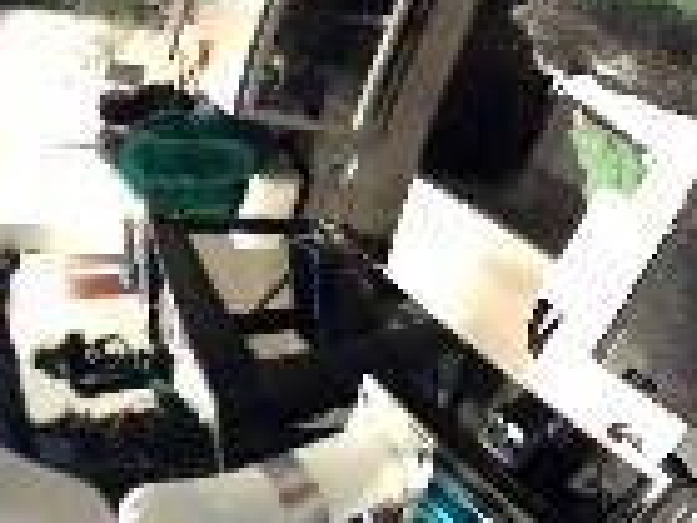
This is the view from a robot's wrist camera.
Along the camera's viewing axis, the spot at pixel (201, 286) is 34.3in out.
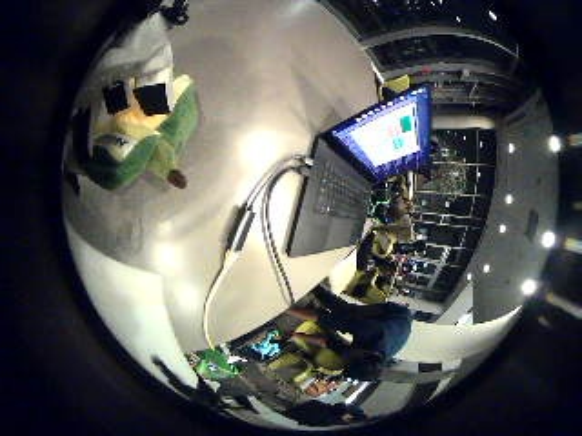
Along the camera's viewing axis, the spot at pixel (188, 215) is 5.1in out.
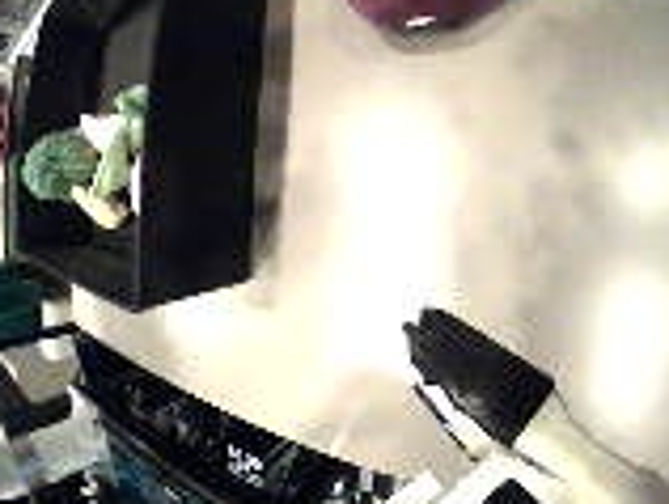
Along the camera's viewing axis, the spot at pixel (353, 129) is 10.5in out.
